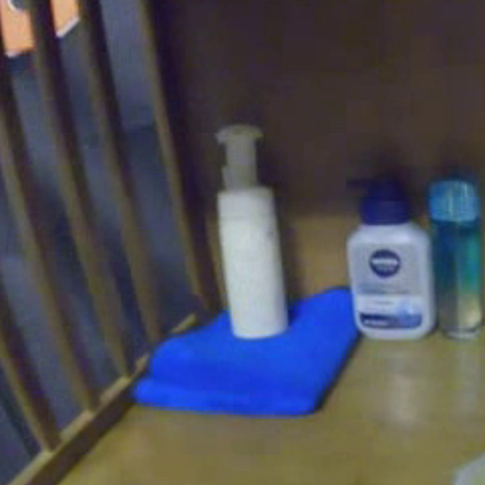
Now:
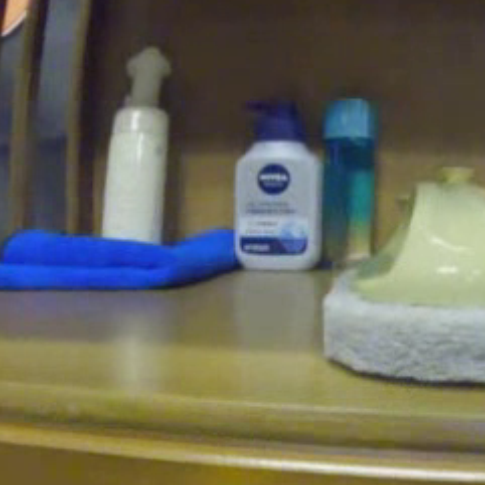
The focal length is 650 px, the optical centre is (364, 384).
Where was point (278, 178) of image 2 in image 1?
[389, 262]
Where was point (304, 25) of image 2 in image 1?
[395, 77]
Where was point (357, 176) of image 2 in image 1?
[465, 243]
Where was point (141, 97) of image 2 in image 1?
[240, 173]
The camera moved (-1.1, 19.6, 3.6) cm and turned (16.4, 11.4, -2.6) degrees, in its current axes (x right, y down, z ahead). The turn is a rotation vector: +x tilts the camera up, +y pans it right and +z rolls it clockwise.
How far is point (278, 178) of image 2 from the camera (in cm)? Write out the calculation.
Same point in image 1: (389, 262)
Lens distortion: too large to triangulate
Depth: about 43.1 cm
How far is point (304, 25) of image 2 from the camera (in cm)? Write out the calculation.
Same point in image 1: (395, 77)
Lens distortion: too large to triangulate
Depth: about 43.1 cm
